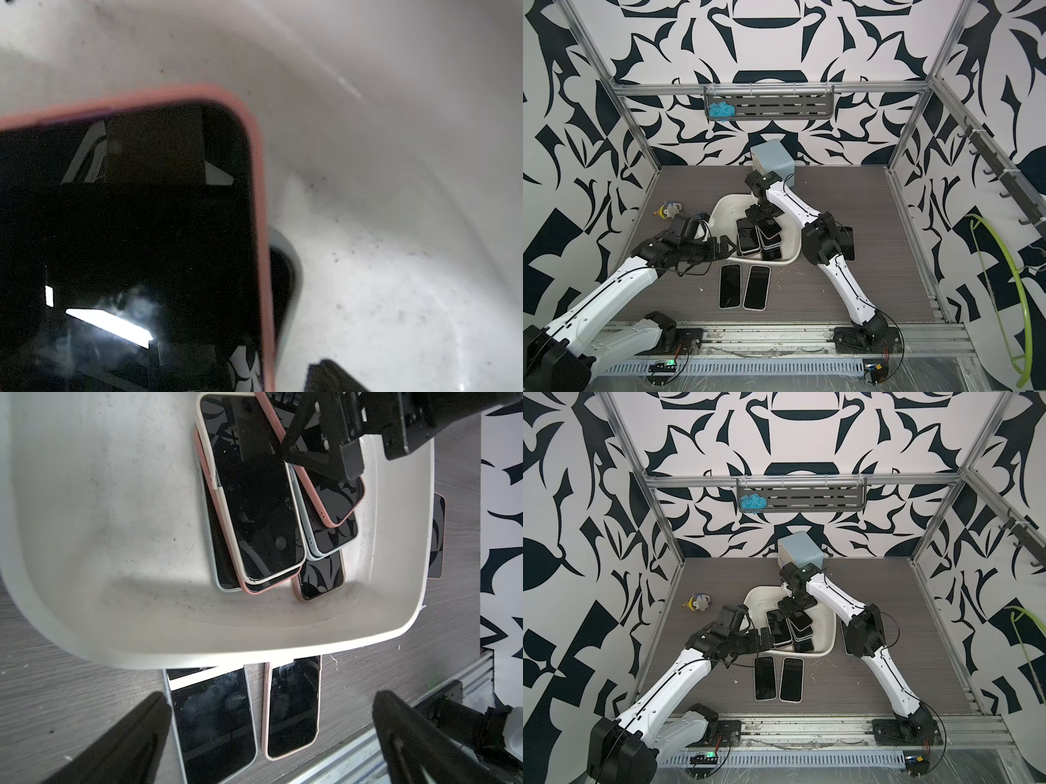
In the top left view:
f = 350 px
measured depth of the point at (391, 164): 12.3 cm
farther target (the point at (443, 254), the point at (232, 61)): the point at (443, 254)
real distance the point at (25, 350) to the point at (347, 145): 10.8 cm
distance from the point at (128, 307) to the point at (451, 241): 10.5 cm
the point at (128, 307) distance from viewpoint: 8.9 cm
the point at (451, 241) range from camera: 13.9 cm
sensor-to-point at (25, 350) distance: 8.4 cm
